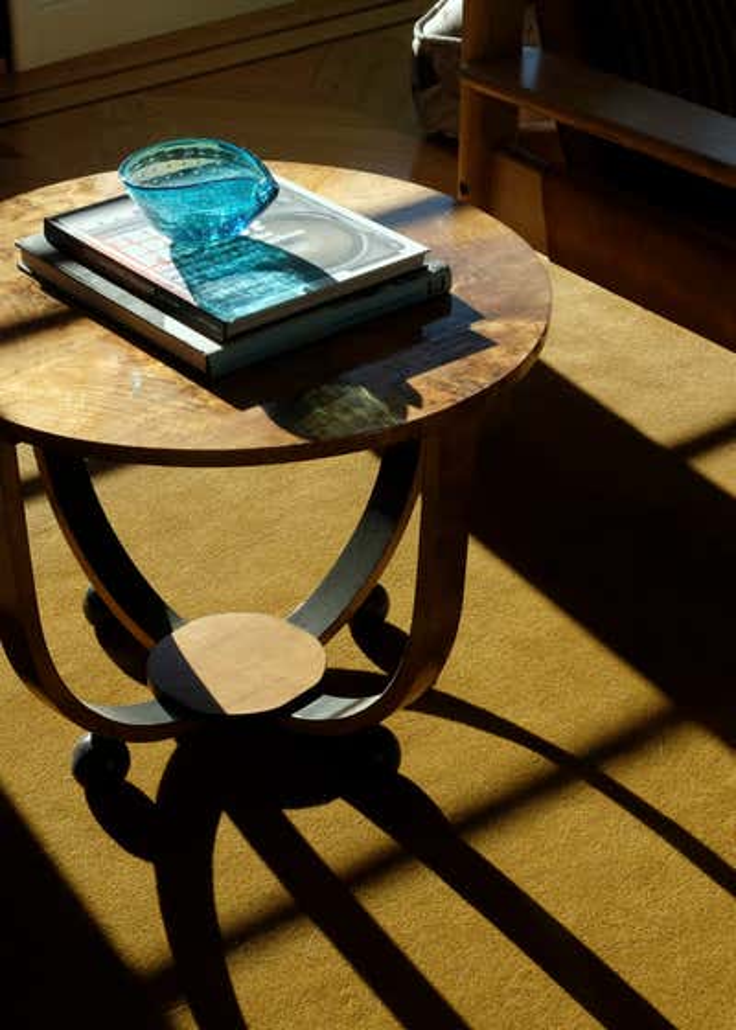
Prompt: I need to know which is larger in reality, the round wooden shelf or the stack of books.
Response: the stack of books

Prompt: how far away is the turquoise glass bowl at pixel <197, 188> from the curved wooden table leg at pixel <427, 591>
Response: 0.40m

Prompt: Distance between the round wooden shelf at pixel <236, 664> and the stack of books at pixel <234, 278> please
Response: 0.39m

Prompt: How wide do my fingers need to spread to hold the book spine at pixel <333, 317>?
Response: 0.03m

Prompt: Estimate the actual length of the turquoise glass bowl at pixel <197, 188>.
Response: 0.13m

